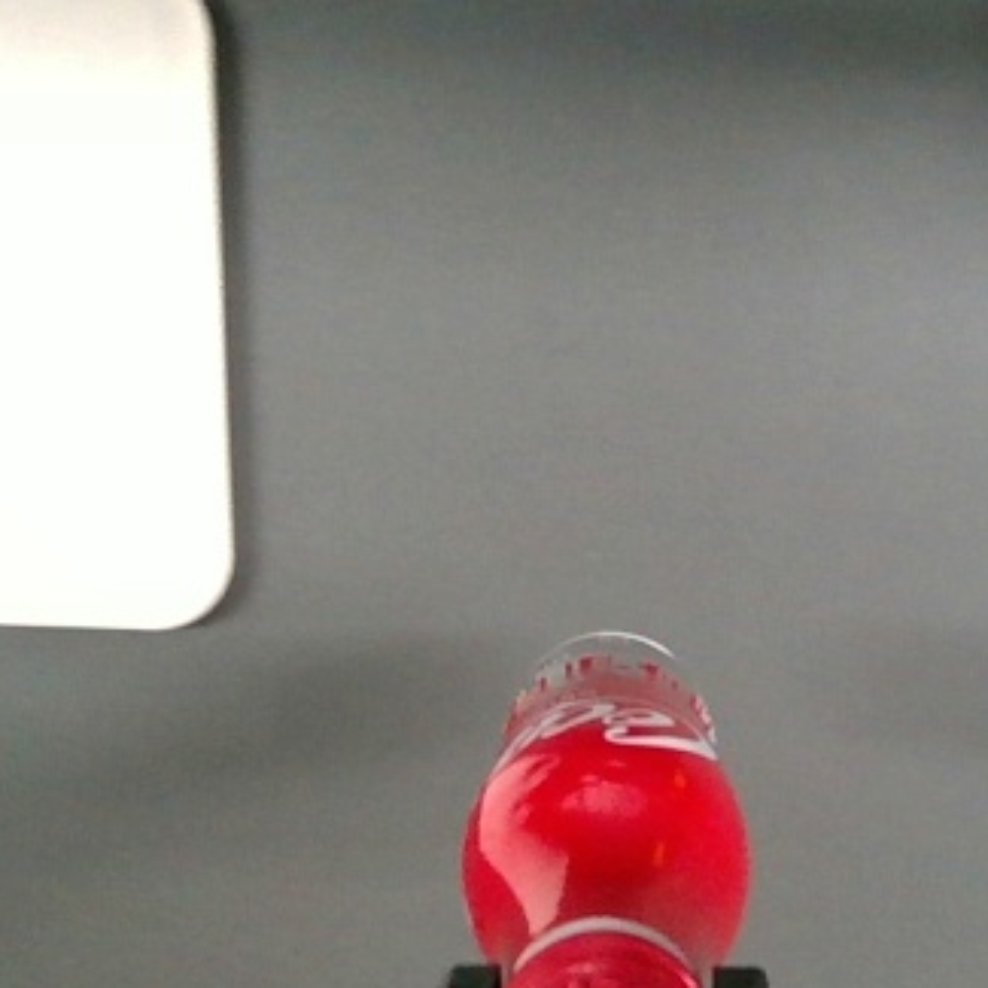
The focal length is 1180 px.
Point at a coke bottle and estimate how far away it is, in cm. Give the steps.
Position in the image: (606, 864)
Edges: (475, 933), (747, 899)
Apparent size = √((747 - 475)² + (933 - 899)²) = 274 px
Physical size ≈ 4.2 cm
Distance = focal length × physical size / apparent size = 1180 × 4.2 / 274 = 18.1 cm
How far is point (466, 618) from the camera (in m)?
0.51
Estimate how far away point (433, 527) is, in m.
0.50
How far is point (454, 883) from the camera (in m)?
0.54
